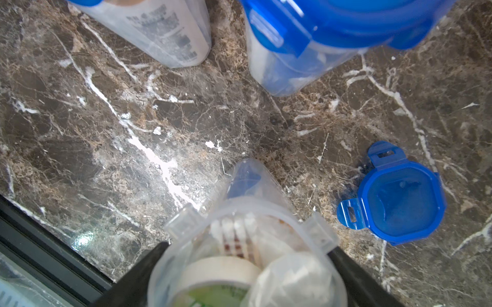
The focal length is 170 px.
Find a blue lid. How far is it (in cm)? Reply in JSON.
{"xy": [398, 205], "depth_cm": 19.1}
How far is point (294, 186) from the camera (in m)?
0.208
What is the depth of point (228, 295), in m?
0.064
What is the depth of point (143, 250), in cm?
22.3
